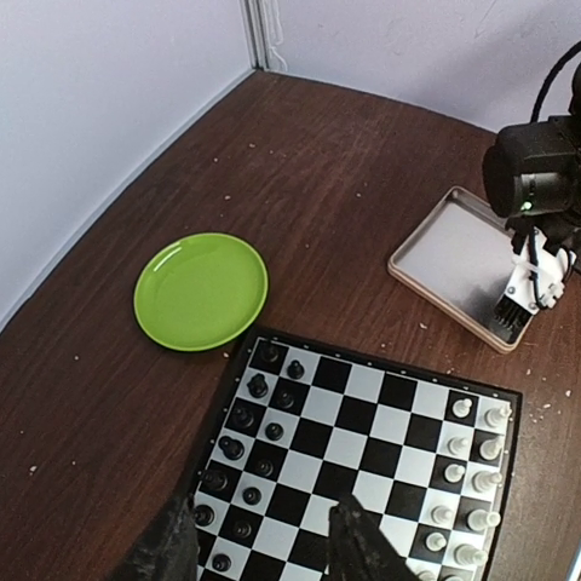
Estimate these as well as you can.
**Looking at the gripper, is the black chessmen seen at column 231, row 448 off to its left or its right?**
Left.

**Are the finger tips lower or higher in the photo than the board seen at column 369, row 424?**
Lower.

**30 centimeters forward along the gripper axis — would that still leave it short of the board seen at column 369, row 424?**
No.

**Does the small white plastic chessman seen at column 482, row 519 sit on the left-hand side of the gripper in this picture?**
No.

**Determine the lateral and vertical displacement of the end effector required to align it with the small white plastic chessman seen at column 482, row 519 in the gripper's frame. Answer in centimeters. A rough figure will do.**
Right: 19 centimeters, down: 19 centimeters.

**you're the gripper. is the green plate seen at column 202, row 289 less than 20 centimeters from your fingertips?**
No.

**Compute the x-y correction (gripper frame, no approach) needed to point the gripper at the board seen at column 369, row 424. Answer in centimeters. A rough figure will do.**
Right: 10 centimeters, down: 15 centimeters.

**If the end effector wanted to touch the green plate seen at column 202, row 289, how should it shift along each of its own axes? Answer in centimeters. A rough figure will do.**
Left: 7 centimeters, down: 9 centimeters, forward: 35 centimeters.

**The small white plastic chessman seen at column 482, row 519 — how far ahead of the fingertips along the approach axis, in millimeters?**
113 millimeters.

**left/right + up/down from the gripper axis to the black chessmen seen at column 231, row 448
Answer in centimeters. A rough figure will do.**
Left: 3 centimeters, down: 16 centimeters.

